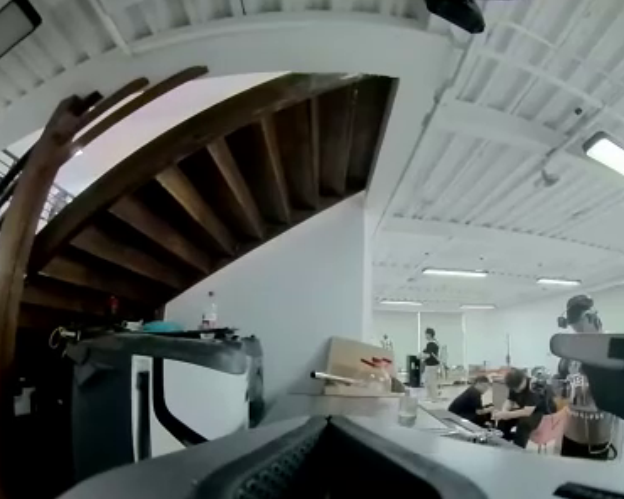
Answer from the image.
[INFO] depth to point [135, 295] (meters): 1.755
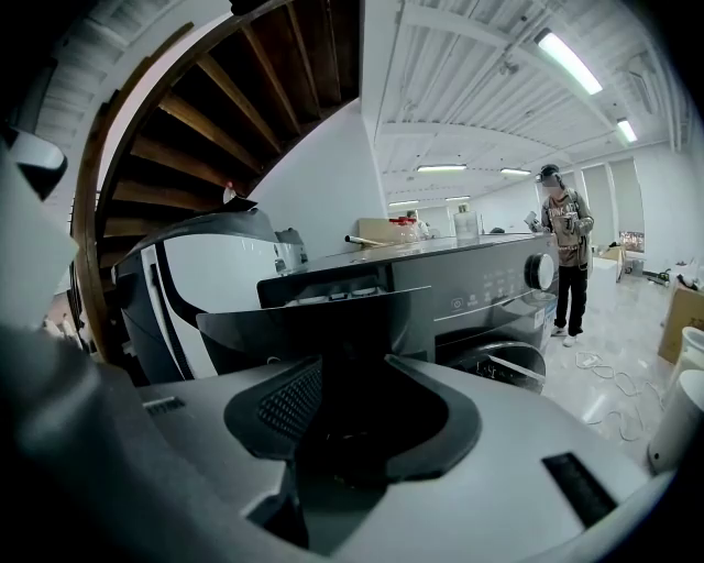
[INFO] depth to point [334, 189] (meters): 1.523
